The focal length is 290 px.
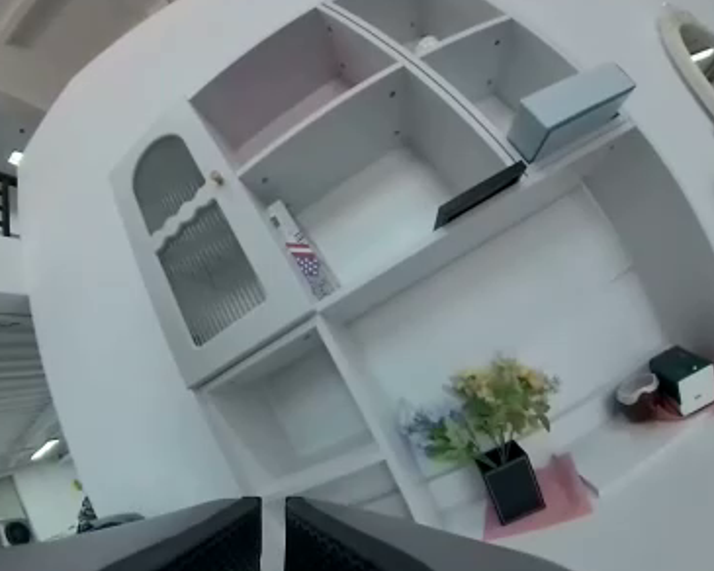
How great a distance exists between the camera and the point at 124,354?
0.833 meters

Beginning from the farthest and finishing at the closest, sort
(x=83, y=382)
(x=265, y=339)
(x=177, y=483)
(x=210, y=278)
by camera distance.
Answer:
(x=83, y=382)
(x=177, y=483)
(x=210, y=278)
(x=265, y=339)

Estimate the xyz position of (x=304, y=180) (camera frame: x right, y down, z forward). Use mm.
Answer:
(-116, -249, 694)

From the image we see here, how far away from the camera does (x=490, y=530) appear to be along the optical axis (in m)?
0.433

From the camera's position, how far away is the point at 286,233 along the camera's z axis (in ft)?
1.951

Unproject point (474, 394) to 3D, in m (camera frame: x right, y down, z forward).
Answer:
(0.252, 0.214, 0.591)

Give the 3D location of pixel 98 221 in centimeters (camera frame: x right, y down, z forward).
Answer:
(-107.8, -33.9, 99.1)

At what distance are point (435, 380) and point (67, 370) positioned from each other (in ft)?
4.936

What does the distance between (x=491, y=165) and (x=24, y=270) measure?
91.17 inches

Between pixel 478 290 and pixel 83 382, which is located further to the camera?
pixel 83 382

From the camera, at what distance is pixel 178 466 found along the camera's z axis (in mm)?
709

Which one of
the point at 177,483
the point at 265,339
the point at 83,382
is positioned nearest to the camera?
the point at 265,339

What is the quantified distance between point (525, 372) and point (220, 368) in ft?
2.003

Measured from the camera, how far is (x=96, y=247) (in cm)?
96.5

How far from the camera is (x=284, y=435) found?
2.153 ft

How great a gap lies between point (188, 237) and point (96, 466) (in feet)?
3.738

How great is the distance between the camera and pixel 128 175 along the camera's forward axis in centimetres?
61.7

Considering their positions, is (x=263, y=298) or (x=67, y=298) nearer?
(x=263, y=298)

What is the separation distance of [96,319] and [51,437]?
16.166 feet

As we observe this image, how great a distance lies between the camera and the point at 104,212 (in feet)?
3.255

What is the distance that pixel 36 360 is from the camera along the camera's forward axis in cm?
165.0

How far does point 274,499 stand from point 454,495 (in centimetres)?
41.4
